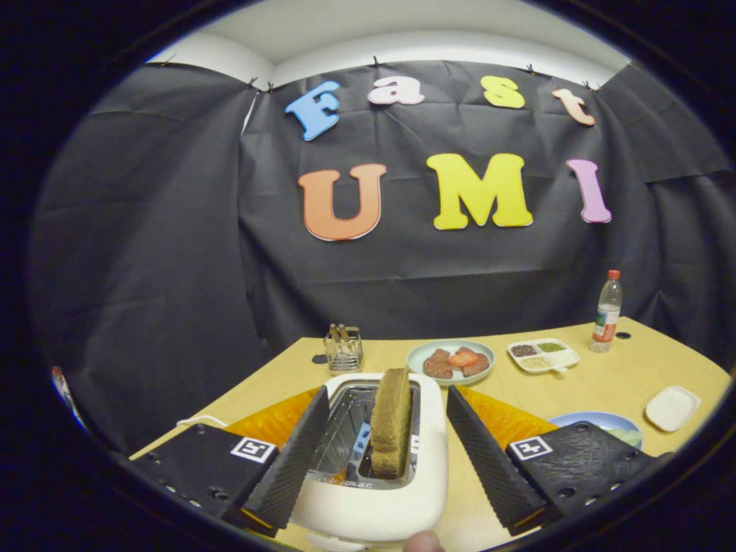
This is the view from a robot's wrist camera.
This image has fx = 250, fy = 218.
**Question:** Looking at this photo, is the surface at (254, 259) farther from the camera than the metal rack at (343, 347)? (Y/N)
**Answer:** Y

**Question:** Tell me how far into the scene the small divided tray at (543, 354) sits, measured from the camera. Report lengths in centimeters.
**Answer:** 43.7 cm

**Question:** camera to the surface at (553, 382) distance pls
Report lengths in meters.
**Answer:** 0.338 m

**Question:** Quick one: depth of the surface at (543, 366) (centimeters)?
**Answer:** 39.0 cm

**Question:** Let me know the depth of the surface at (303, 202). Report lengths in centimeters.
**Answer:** 85.9 cm

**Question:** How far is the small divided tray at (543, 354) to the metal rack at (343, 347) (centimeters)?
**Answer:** 46.9 cm

